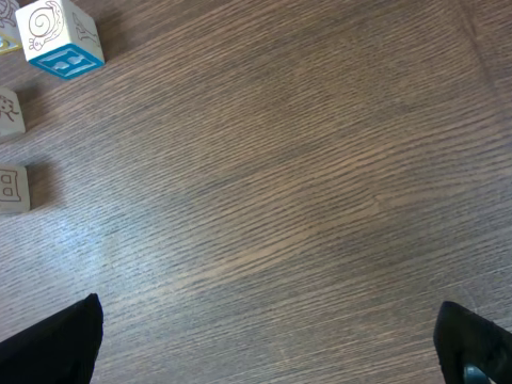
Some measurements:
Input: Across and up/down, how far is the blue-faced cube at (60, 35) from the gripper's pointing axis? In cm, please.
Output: Left: 11.5 centimeters, up: 7.0 centimeters.
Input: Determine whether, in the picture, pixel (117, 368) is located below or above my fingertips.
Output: Below.
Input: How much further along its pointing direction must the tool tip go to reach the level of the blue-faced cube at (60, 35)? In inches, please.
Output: About 5.3 inches.
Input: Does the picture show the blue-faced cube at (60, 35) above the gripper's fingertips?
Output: Yes.
